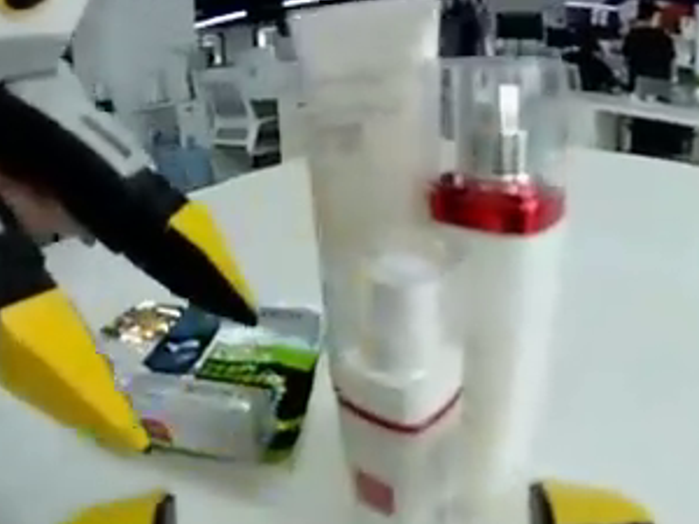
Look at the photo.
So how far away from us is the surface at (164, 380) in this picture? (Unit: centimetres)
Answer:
22.0 centimetres.
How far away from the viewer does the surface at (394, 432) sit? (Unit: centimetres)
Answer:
11.7 centimetres.
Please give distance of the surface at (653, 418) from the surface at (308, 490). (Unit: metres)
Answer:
0.176 metres.
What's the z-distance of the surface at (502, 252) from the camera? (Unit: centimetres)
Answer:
13.0 centimetres.
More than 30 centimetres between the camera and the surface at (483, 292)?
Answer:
Nope.
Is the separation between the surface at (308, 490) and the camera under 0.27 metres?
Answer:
Yep.
